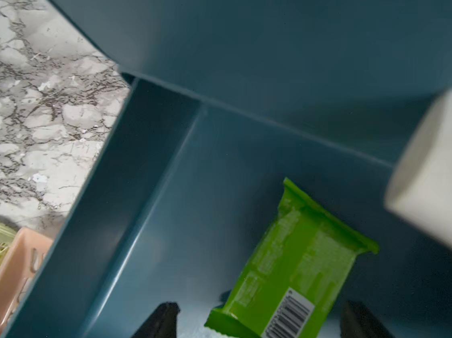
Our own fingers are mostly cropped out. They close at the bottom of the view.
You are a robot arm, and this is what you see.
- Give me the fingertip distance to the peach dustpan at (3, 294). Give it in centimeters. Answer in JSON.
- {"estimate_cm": 23.6}
